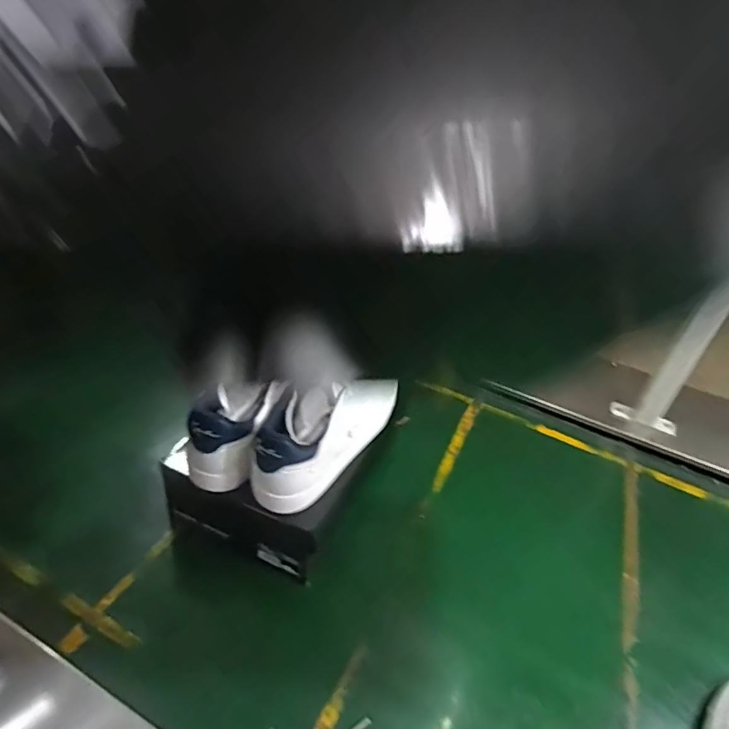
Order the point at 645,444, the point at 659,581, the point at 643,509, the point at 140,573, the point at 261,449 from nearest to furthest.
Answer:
the point at 261,449, the point at 140,573, the point at 659,581, the point at 643,509, the point at 645,444

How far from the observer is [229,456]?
581 mm

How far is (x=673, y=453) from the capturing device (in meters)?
0.92

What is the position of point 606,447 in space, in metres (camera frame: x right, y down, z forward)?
(0.450, 0.154, 0.917)

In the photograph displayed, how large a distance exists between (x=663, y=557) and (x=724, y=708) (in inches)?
10.13

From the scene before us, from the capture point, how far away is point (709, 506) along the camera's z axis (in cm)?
84.4

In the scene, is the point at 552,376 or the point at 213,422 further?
the point at 552,376

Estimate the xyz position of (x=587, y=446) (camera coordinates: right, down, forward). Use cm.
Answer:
(41.2, 15.2, 91.2)

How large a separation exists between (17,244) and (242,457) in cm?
34.0

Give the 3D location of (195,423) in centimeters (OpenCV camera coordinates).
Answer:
(-18.7, 6.5, 54.6)

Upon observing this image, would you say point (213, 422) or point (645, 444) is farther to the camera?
point (645, 444)

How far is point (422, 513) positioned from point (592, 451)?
36.8 centimetres

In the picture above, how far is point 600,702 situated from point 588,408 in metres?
0.53

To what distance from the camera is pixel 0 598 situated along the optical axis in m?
0.57

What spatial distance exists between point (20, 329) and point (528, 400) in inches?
33.11

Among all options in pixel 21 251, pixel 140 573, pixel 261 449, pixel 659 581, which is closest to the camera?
pixel 21 251

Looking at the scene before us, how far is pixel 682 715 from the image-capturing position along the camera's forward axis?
23.19 inches

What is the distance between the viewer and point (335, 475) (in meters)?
0.62

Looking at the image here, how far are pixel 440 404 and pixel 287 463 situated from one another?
0.45 metres

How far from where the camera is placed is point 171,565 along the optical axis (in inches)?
25.19

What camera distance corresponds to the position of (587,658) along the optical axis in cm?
61.7

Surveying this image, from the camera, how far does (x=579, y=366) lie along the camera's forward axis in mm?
995

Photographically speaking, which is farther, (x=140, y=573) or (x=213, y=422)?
(x=140, y=573)
